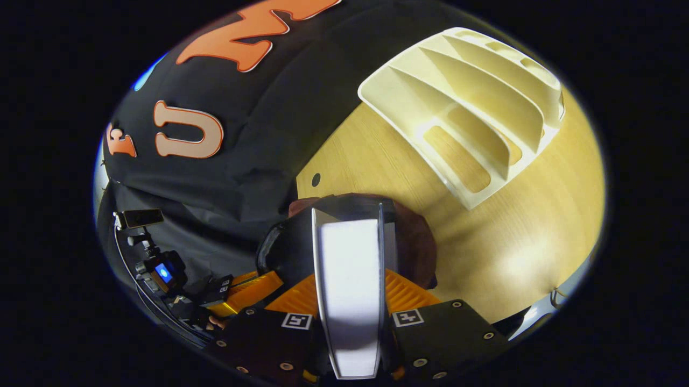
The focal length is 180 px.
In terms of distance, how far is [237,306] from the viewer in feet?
0.442

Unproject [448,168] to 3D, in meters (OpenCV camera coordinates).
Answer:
(0.193, -0.062, 0.280)

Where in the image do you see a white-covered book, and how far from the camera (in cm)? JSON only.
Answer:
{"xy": [350, 268], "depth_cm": 10.0}

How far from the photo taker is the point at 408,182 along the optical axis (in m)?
0.352

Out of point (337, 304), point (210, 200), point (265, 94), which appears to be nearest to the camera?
point (337, 304)

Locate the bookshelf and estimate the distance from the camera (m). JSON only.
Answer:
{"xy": [473, 102], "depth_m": 0.224}

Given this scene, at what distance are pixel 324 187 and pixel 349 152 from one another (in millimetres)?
159

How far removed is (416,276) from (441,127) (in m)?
0.330

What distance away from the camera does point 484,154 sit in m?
0.231

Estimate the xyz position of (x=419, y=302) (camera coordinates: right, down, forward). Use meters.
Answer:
(0.046, 0.074, 0.082)

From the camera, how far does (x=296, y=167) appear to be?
2.260 ft

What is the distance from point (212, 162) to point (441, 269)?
2.596ft

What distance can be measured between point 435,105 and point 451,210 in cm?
24.1

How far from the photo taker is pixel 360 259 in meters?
0.102

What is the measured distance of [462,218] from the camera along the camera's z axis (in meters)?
0.271

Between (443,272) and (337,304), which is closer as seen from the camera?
(337,304)

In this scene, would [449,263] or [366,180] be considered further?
[366,180]

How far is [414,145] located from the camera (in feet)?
0.624

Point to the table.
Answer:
[511, 226]

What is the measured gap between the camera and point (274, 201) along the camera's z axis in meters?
0.770
